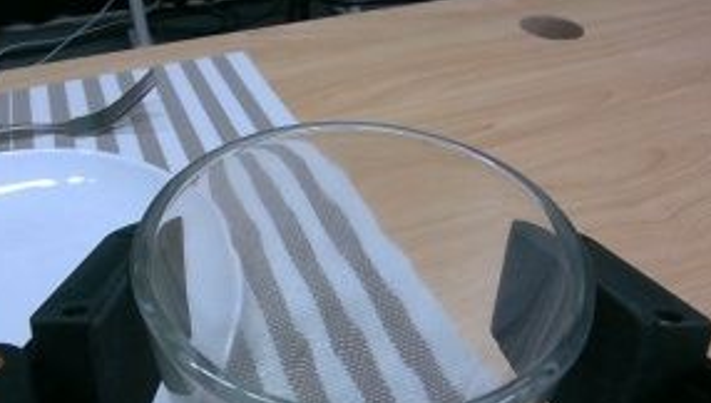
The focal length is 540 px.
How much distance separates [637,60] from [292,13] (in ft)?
2.642

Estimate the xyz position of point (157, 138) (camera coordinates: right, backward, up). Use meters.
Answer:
(-0.115, -0.305, 0.037)

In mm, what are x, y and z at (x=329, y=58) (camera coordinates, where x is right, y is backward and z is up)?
(-20, -393, 101)

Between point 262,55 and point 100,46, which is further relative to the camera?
point 100,46

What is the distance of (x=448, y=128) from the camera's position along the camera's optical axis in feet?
1.086

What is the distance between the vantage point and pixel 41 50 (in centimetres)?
152.1

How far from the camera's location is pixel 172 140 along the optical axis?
304mm

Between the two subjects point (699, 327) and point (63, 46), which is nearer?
point (699, 327)

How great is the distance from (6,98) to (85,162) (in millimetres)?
131

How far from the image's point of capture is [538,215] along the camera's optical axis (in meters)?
0.091

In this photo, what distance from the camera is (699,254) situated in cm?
26.0

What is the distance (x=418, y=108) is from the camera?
0.347 m

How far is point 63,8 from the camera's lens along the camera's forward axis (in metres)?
1.587

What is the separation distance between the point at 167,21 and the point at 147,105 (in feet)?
4.933

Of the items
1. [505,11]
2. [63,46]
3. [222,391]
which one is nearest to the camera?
[222,391]

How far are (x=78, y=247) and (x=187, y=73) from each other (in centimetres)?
17.4

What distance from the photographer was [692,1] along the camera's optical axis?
0.500 metres

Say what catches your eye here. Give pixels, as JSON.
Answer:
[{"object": "clear glass", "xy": [364, 339]}]
